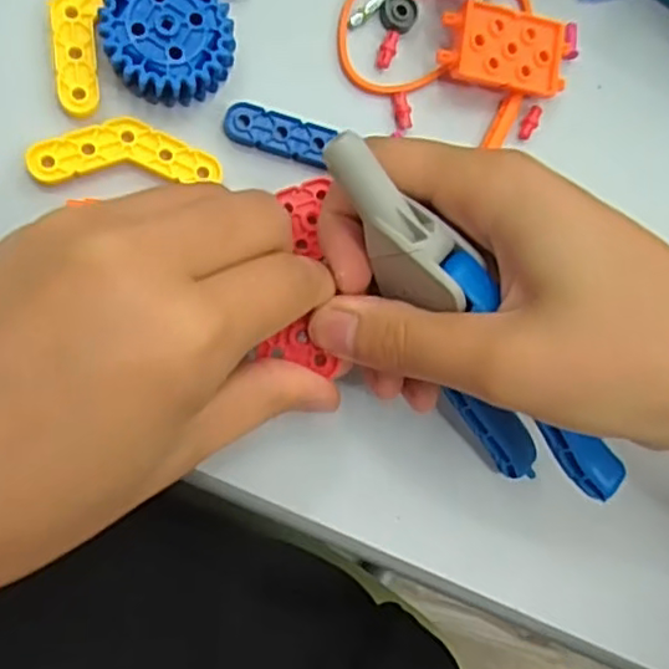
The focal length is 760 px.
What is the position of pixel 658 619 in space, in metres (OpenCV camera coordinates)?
(0.121, 0.107, 0.284)

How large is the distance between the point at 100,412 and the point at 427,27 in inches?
7.54

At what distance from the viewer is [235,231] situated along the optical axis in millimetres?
176

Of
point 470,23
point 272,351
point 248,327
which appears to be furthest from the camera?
point 470,23

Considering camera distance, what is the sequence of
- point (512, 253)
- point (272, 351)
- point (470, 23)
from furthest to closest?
point (470, 23) > point (272, 351) > point (512, 253)

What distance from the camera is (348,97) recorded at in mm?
263

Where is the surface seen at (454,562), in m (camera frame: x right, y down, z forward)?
(0.042, 0.079, 0.262)

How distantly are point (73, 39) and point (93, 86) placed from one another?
1.5cm

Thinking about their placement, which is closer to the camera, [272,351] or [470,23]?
[272,351]

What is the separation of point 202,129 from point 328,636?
0.234 metres

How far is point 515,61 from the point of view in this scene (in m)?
0.266

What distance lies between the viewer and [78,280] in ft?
0.495

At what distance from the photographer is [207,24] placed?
23.7cm

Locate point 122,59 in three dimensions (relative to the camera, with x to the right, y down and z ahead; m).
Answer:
(-0.064, -0.083, 0.231)

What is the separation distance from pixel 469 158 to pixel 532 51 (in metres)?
0.091

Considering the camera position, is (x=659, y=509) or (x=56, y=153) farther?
(x=659, y=509)

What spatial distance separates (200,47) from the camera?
23.6cm

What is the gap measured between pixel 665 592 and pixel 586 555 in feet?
0.122

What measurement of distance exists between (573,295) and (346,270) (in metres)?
0.067

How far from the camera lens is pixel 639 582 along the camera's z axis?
28.3 cm

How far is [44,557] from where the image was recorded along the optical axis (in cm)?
17.2

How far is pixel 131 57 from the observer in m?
0.231

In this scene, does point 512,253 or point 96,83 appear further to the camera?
point 96,83
